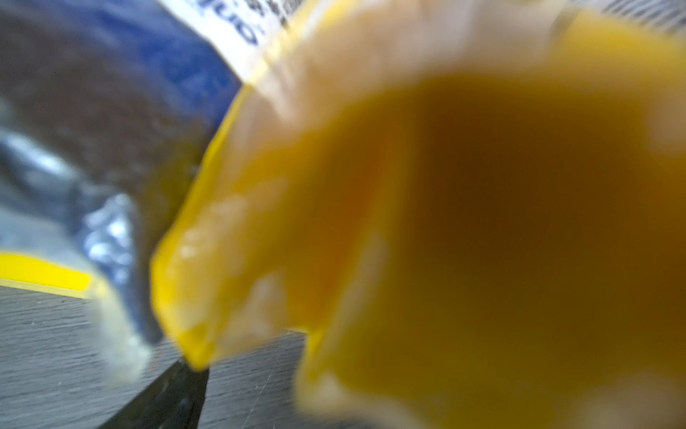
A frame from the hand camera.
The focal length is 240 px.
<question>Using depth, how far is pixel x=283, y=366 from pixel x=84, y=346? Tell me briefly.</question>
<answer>A string stretched from pixel x=283, y=366 to pixel x=84, y=346 would measure 12.5 cm.</answer>
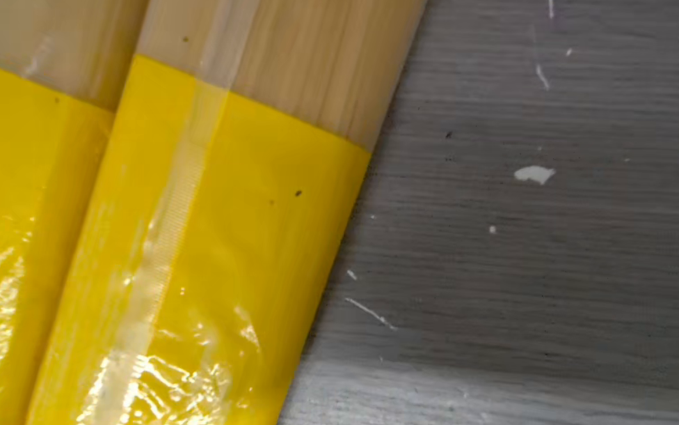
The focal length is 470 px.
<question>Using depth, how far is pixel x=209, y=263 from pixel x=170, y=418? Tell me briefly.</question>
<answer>A string stretched from pixel x=209, y=263 to pixel x=170, y=418 would measure 5.0 cm.</answer>
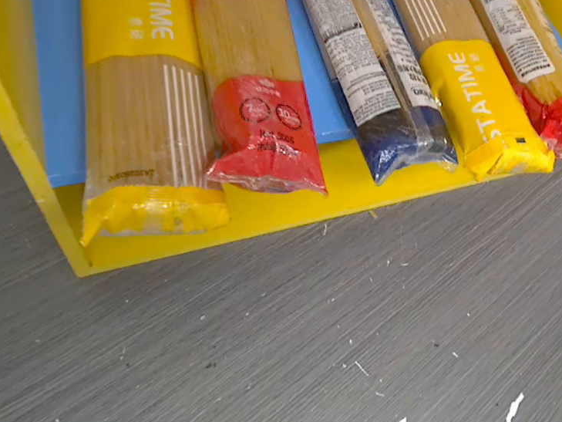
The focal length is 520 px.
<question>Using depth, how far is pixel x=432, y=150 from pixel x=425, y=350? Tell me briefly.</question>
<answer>A string stretched from pixel x=432, y=150 to pixel x=425, y=350 would measure 19.2 cm.</answer>
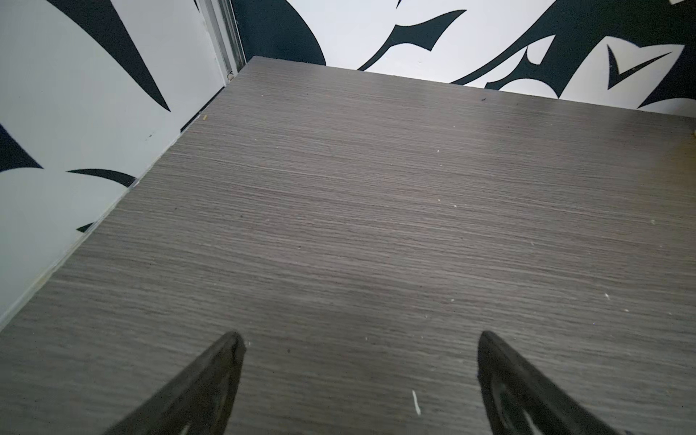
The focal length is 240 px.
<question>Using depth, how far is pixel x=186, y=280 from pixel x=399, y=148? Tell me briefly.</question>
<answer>A string stretched from pixel x=186, y=280 to pixel x=399, y=148 would measure 22.3 cm.</answer>
